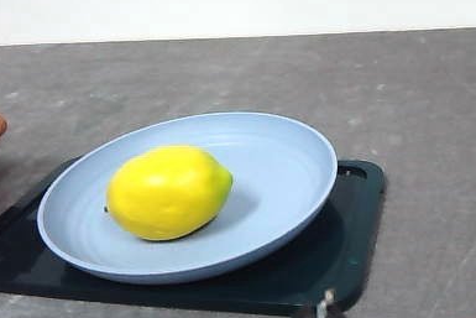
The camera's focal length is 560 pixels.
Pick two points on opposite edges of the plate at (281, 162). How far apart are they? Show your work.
True span ≈ 19.0 cm
Edge pixels: (42, 238), (336, 158)
Span in pixels = √((336 - 42)² + (238 - 158)²) = 305 px
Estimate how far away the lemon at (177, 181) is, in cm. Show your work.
True span ≈ 6.8 cm
Edge pixels: (129, 230), (206, 153)
Span in pixels = √((206 - 129)² + (230 - 153)²) = 109 px
Distance from the camera = focal length × true span / span in pixels = 560 × 6.8 / 109 = 34.9 cm
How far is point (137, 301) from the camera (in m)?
0.327
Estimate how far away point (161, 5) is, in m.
0.772
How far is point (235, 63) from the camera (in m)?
0.677
